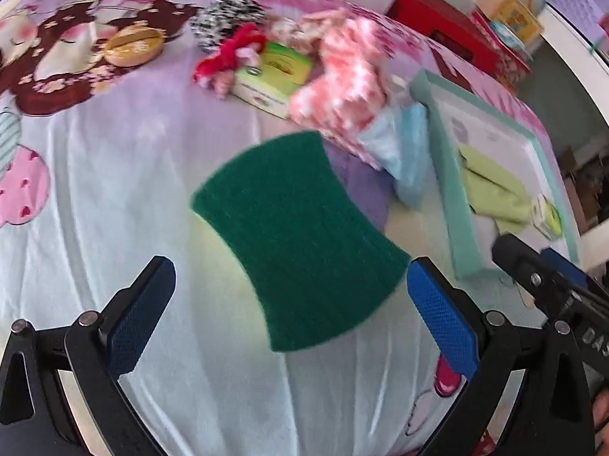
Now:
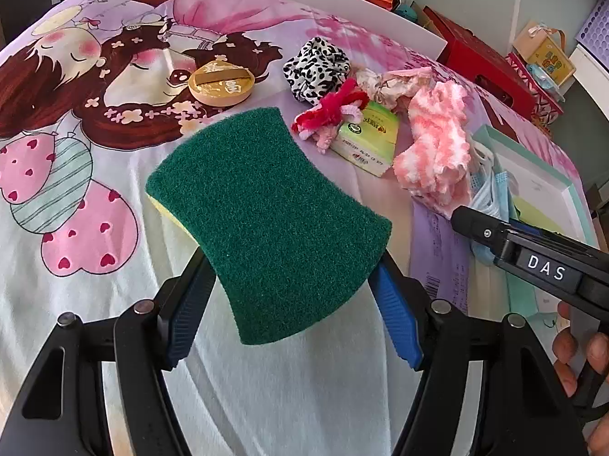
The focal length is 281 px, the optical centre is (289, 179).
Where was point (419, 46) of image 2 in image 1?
[363, 0]
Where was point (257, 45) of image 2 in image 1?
[179, 7]
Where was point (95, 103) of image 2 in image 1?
[27, 80]
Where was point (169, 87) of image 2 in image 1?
[90, 56]
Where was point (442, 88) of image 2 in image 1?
[353, 25]
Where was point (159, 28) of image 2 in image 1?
[89, 4]
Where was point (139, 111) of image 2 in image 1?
[61, 80]
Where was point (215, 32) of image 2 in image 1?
[141, 1]
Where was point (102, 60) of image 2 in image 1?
[37, 41]
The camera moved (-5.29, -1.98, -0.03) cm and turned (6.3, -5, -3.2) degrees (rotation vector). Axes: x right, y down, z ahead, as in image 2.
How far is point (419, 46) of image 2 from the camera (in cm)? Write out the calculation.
In image 1: (363, 0)
Lens distortion: too large to triangulate
Estimated depth ≈ 44.6 cm
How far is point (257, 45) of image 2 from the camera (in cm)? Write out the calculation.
In image 1: (179, 7)
Lens distortion: too large to triangulate
Estimated depth ≈ 27.6 cm
